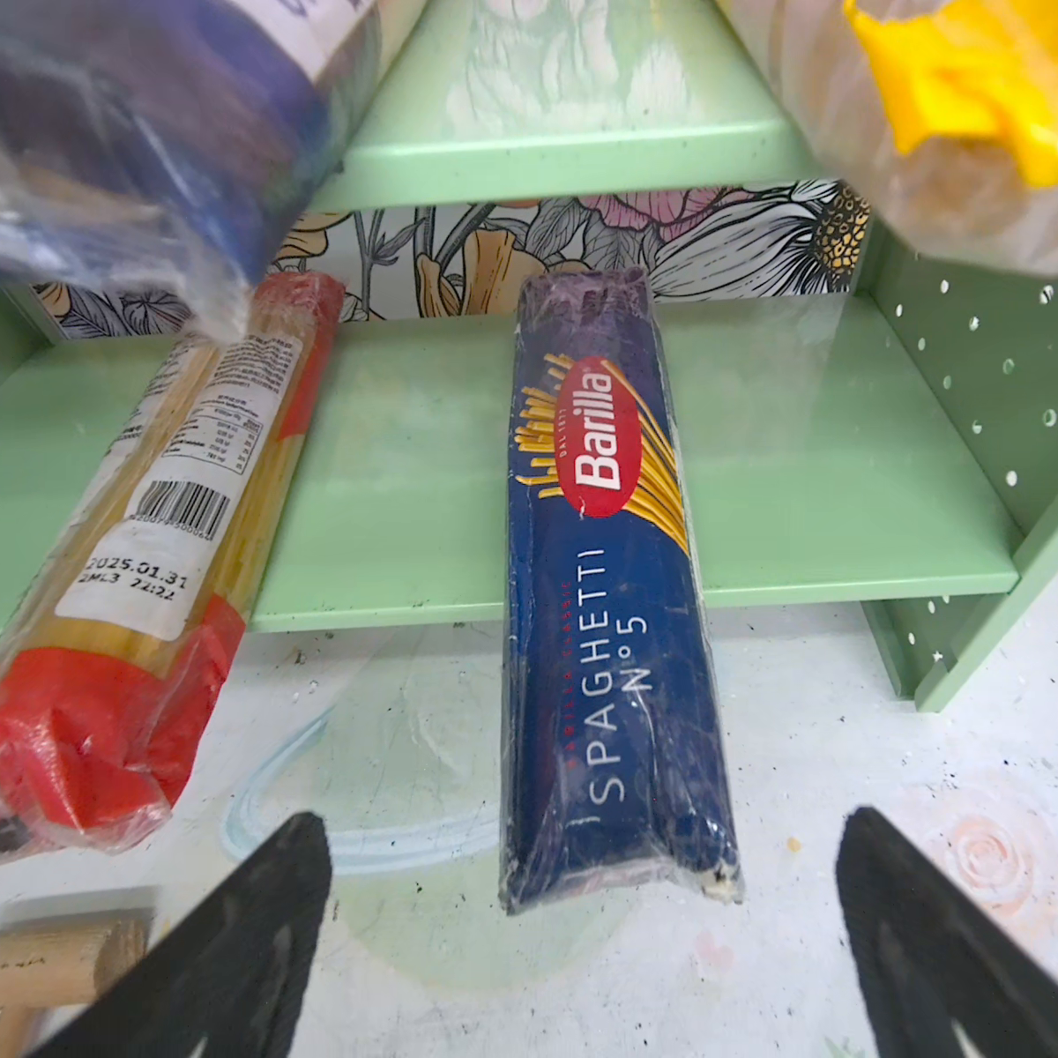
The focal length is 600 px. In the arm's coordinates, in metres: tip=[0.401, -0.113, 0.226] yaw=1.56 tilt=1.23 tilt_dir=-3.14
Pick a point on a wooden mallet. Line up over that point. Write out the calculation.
Wooden mallet: at (35, 957)
Spot straight below the gripper: (603, 1019)
Error right in the image ≈ -0.235 m
Error up in the image ≈ 0.020 m
Image right, in the arm's axes = (cos(yaw), sin(yaw)) = (cos(1.56), sin(1.56)) = (0.011, 1.000)
Image up, in the arm's axes = (-sin(yaw), cos(yaw)) = (-1.000, 0.011)
Move = error right × image right + error up × image up = -0.235 × (0.011, 1.000) + 0.020 × (-1.000, 0.011) = (-0.023, -0.235) m
New position = tip + move = (0.401, -0.113) + (-0.023, -0.235) = (0.378, -0.348) m
Length of the move = √((-0.023)² + (-0.235)²) = 0.236 m
Already lined up (within 0.02 m)? 0.236 ≥ 0.02, so no
